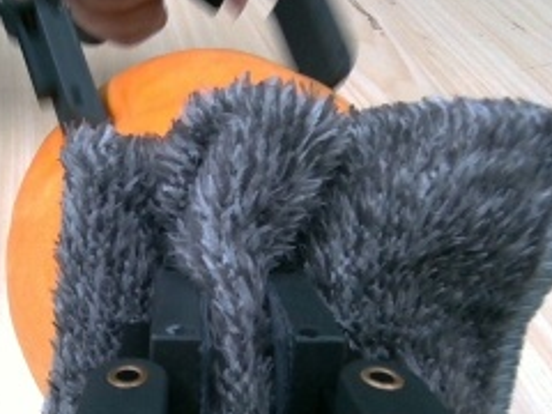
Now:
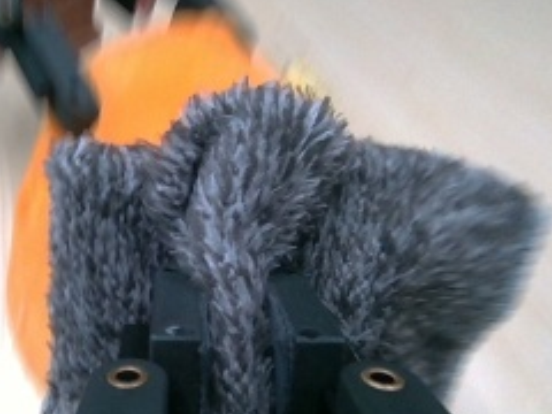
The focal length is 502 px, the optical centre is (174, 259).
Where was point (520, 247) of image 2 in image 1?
moved
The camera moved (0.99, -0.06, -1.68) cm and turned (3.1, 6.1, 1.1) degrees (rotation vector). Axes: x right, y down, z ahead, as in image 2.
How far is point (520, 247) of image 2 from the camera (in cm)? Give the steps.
Same point in image 1: it moved, so can't triangulate
Estimated depth ≈ 8.8 cm
